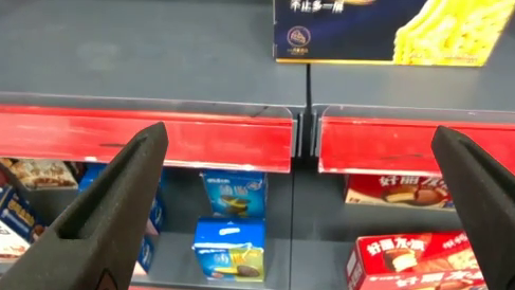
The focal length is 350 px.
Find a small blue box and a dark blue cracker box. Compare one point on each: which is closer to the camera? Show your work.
Small blue box: at (235, 187), depth ≈ 55.2 cm
Dark blue cracker box: at (228, 246), depth ≈ 47.0 cm
Compare the depths: 47.0 < 55.2
Closer to the camera: dark blue cracker box
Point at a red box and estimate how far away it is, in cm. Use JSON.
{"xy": [409, 266], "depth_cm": 47.3}
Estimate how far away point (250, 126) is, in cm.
24.6
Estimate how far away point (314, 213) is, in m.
0.64
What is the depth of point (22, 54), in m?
0.28
